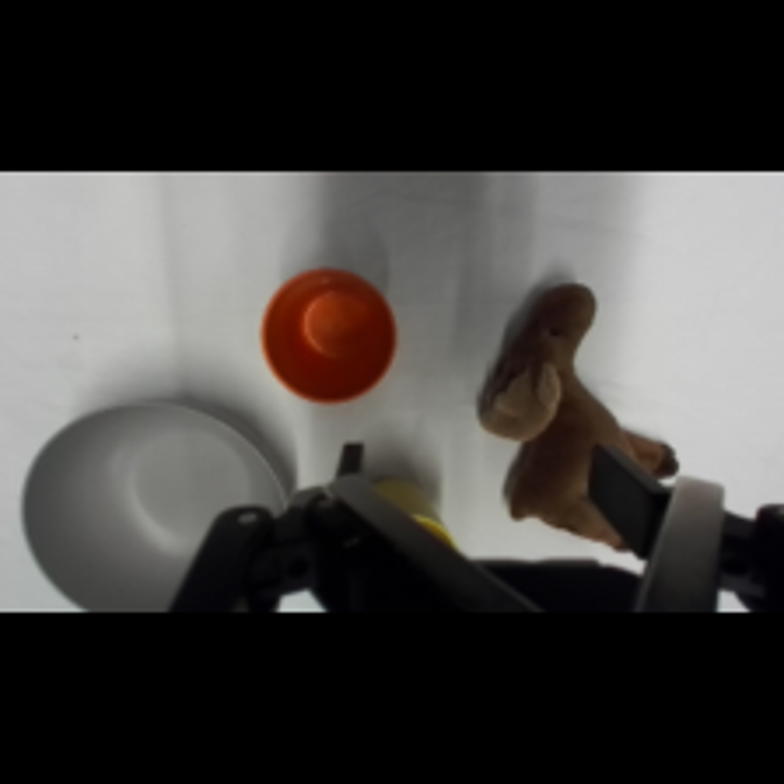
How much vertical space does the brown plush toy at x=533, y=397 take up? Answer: about 59 millimeters
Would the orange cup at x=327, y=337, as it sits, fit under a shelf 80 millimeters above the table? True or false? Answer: true
